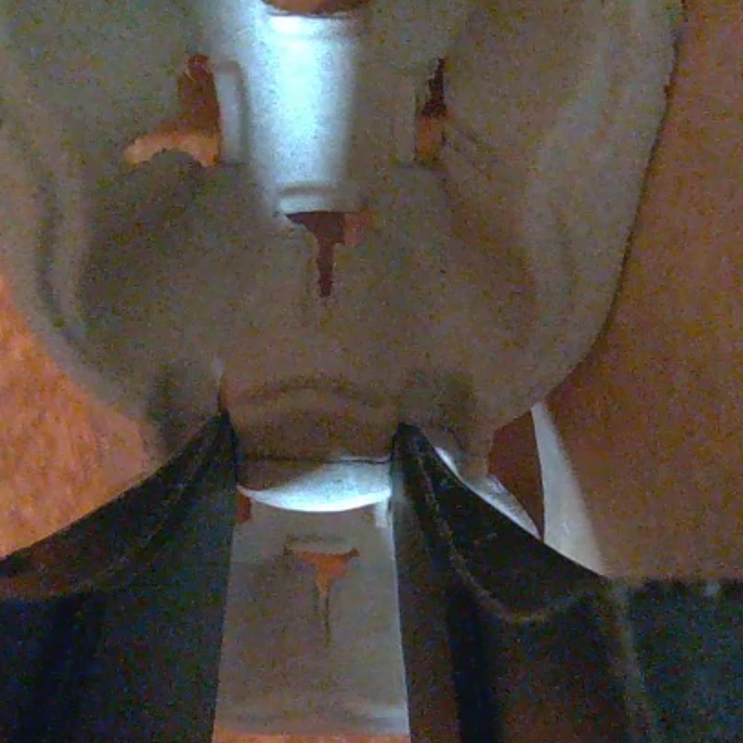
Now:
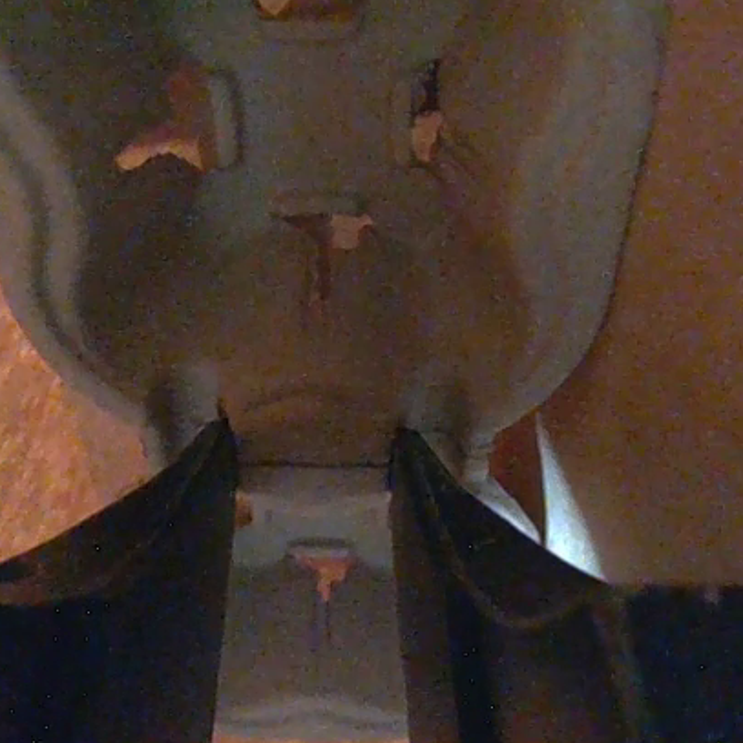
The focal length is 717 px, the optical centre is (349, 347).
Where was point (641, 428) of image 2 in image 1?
moved
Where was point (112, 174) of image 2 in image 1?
moved
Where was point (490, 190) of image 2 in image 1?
moved
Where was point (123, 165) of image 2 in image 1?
moved
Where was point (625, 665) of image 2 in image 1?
on the gripper
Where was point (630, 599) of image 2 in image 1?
on the gripper
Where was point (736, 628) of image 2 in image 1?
on the gripper
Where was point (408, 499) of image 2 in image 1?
on the gripper
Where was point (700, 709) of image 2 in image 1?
on the gripper
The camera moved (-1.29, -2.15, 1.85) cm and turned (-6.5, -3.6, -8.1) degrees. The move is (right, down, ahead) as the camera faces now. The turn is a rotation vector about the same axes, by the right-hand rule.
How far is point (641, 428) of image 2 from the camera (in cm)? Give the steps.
Same point in image 1: it moved, so can't triangulate
Estimated depth: about 11.8 cm
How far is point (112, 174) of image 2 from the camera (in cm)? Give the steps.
Same point in image 1: it moved, so can't triangulate
Estimated depth: about 12.0 cm
